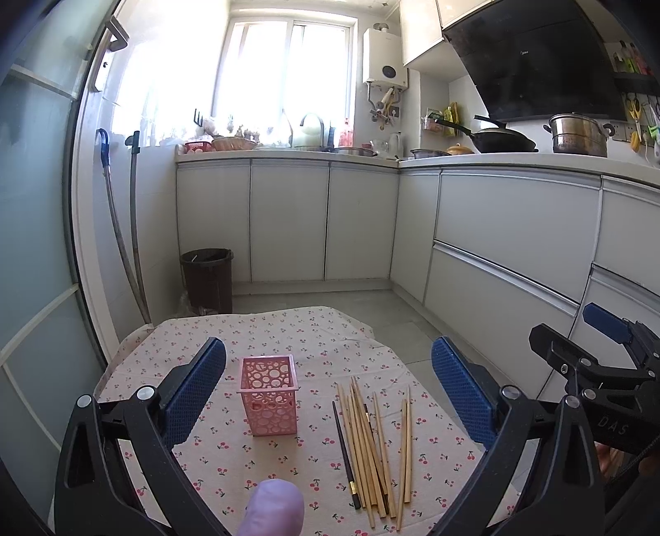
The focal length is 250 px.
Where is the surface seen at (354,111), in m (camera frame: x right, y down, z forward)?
(0.187, -1.189, 1.657)

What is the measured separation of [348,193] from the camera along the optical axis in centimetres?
130.2

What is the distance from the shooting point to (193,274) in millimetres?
976

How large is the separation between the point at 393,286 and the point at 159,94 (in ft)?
5.348

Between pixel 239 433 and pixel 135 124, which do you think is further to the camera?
pixel 135 124

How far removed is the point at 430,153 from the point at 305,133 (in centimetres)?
84.9

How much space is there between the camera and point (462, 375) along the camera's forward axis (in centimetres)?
7.8

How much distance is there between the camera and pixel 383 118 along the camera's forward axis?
1694 millimetres

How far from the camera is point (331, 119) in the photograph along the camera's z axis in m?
1.733

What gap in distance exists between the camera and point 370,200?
133.9cm

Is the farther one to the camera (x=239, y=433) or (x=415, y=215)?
(x=415, y=215)

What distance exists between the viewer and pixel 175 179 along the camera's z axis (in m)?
1.060

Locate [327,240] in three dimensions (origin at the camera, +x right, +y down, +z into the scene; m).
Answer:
(-0.016, -0.155, 1.357)

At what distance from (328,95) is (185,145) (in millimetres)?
1183

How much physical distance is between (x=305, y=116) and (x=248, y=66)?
83.0 cm

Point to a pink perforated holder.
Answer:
(270, 396)

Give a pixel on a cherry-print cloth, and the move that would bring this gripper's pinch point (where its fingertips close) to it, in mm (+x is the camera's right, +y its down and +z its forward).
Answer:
(256,330), offset (-173, 109, 439)

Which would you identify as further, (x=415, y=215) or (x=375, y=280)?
(x=375, y=280)

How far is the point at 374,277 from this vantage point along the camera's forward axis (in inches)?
59.04
